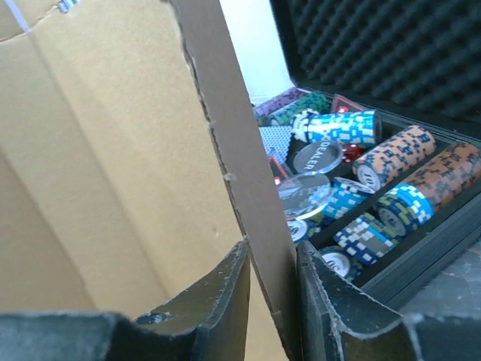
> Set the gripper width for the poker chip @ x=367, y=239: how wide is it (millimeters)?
34 millimeters
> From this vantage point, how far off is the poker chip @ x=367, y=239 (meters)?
0.265 meters
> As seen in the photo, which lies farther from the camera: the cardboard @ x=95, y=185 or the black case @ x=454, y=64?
The black case
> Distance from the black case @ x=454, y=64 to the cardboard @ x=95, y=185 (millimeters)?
308 millimeters
